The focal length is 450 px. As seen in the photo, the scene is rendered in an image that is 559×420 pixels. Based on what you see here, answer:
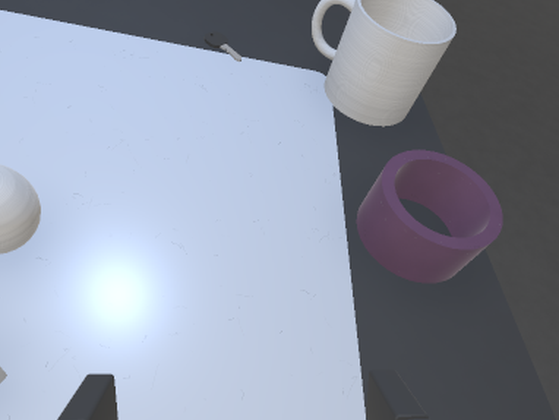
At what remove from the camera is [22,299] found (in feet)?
0.87

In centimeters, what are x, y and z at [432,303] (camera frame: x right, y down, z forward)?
(11.6, 7.3, 34.4)

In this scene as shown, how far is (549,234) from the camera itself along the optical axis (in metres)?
1.61

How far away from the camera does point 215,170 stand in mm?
373

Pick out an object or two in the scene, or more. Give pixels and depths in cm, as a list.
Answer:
- mug (381,57): 41.1 cm
- key (220,43): 48.0 cm

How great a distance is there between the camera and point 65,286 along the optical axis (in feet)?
0.91

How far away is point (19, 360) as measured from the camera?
0.24 m

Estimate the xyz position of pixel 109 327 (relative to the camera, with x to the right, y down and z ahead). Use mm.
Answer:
(-108, 74, 268)

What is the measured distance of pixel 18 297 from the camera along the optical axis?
0.27 m

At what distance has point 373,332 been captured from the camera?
0.32m

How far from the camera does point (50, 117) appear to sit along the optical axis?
365mm
